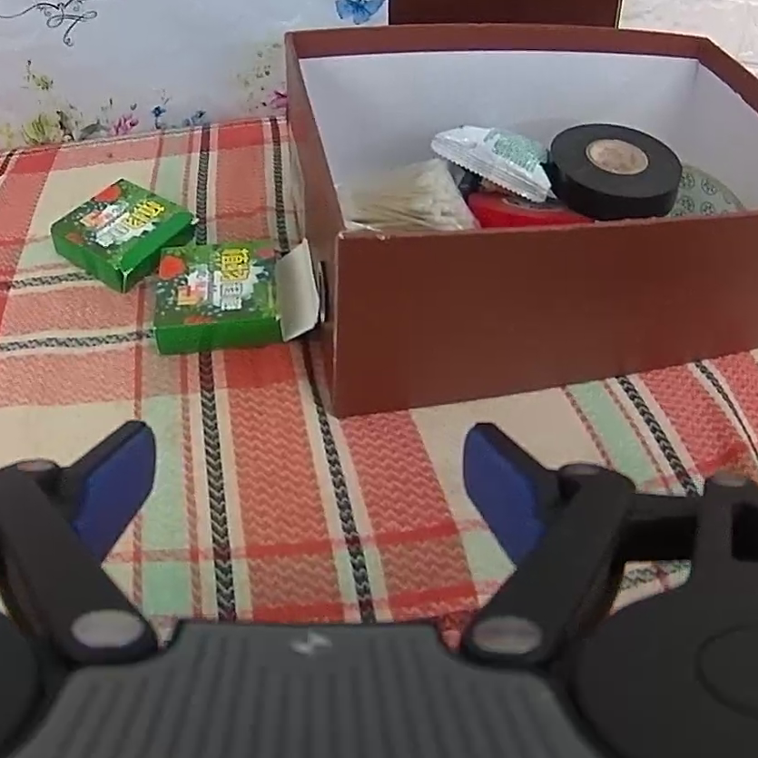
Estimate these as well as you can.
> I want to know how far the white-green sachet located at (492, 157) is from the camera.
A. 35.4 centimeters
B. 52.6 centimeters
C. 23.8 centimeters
A.
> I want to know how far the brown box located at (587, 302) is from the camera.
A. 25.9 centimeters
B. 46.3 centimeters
A.
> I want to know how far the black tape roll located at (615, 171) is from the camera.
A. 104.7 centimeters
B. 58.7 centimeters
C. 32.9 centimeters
C.
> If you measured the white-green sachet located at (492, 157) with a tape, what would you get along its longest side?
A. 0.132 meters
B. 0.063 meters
B.
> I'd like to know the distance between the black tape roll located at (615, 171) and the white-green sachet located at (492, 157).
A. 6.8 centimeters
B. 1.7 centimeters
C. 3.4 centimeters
A.
